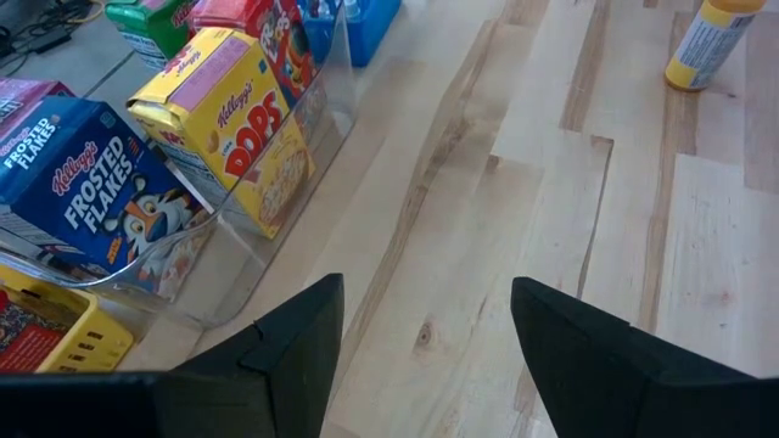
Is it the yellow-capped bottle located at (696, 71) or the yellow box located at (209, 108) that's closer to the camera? The yellow box.
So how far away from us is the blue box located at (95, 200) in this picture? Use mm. Approx. 213 mm.
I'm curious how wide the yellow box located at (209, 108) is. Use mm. Approx. 77 mm.
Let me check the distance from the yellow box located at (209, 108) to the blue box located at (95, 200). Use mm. Approx. 82 mm.
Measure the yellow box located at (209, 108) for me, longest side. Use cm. Approx. 12.2 cm.
